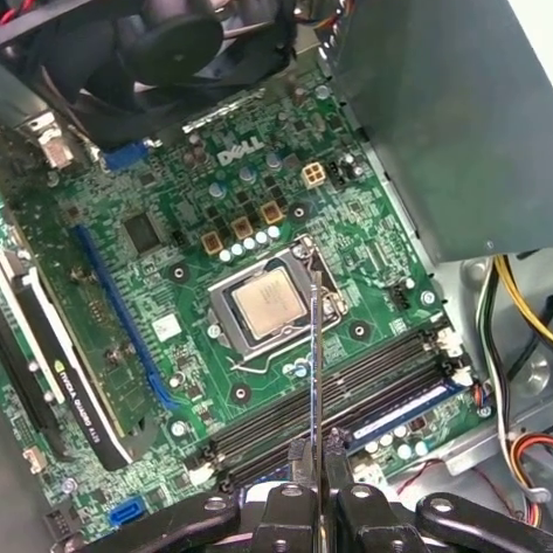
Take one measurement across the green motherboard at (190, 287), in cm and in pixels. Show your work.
Physical size ≈ 19.2 cm
Opposite edges: (158, 141), (233, 481)
Size in the image = √((233 − 158)² + (481 − 141)²) = 348 px
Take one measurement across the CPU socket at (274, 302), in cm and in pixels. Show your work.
Physical size ≈ 6.7 cm
Opposite edges: (223, 329), (330, 274)
Size in the image = √((330 − 223)² + (329 − 274)²) = 120 px
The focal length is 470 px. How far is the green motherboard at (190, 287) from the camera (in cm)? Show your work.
Depth = focal length × physical size / size in the image = 470 × 19.2 / 348 = 25.9 cm
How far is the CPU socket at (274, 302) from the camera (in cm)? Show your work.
Depth = focal length × physical size / size in the image = 470 × 6.7 / 120 = 26.2 cm
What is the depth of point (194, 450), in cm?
25.5
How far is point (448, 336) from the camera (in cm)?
25.8
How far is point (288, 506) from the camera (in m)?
0.102
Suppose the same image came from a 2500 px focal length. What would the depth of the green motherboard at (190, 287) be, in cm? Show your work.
Depth = focal length × physical size / size in the image = 2500 × 19.2 / 348 = 137.9 cm
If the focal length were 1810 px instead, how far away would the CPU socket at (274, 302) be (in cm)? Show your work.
Depth = focal length × physical size / size in the image = 1810 × 6.7 / 120 = 101.1 cm
